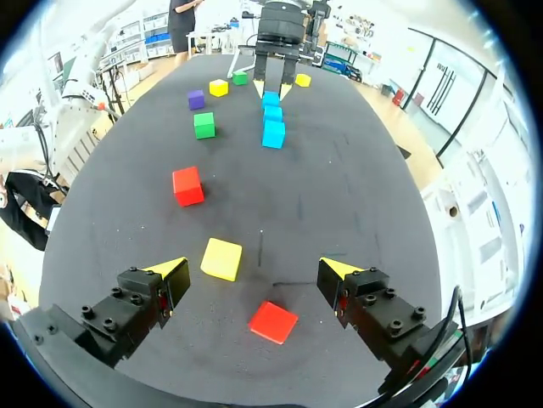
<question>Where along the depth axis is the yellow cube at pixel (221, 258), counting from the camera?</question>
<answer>~14 cm.</answer>
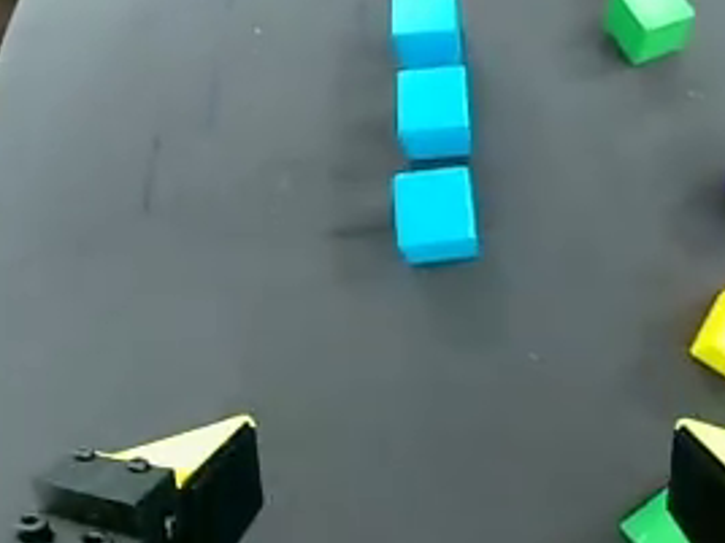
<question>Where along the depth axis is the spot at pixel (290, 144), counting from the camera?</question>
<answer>~28 cm.</answer>
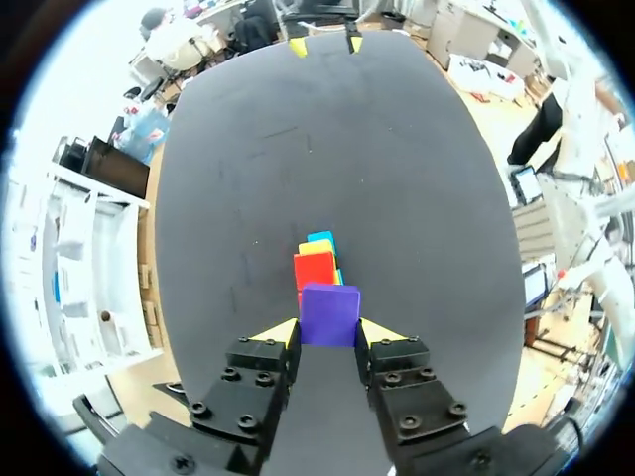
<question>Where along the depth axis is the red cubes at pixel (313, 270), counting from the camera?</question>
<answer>~17 cm.</answer>
